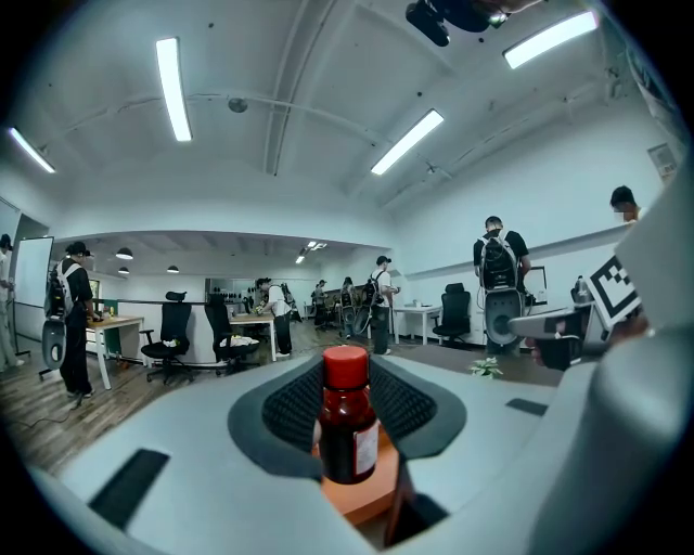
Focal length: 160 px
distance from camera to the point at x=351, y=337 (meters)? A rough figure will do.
4.1 m
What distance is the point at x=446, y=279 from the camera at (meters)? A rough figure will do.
2.8 m
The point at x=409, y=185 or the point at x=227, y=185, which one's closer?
the point at x=227, y=185
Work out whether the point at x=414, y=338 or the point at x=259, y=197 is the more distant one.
the point at x=414, y=338
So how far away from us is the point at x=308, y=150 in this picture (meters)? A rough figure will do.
2.3 m
